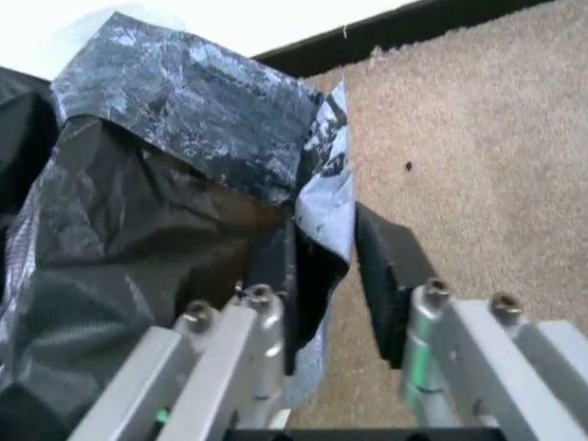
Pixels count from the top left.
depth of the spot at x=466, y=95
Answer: around 428 millimetres
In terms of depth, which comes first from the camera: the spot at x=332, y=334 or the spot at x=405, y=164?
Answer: the spot at x=332, y=334
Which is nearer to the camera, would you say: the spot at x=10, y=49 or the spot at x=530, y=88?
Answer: the spot at x=530, y=88
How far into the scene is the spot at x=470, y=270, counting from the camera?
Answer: around 342 millimetres
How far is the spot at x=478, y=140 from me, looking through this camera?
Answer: around 399 millimetres
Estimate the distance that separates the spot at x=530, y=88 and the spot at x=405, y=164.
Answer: around 175 millimetres
